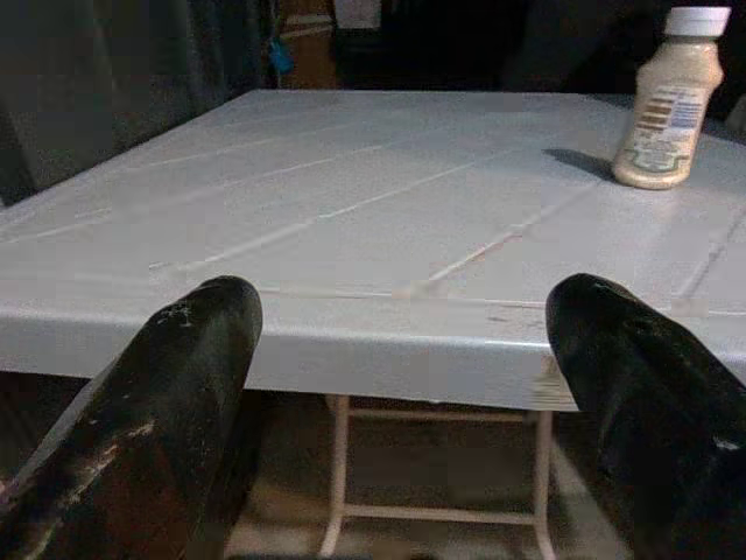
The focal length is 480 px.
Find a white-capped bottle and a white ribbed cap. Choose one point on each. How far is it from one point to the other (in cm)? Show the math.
White-capped bottle: at (680, 78), depth ≈ 36.4 cm
White ribbed cap: at (695, 22), depth ≈ 34.3 cm
Offset in the image plane ≈ 3.1 cm
Depth offset = 36.4 - 34.3 = 2.1 cm
Straight-line distance = √(offset in the image plane² + depth offset²) = √(3.1² + 2.1²) = 3.7 cm
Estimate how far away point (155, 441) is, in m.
0.061
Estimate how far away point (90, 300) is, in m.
0.266
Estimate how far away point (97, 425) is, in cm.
5.9
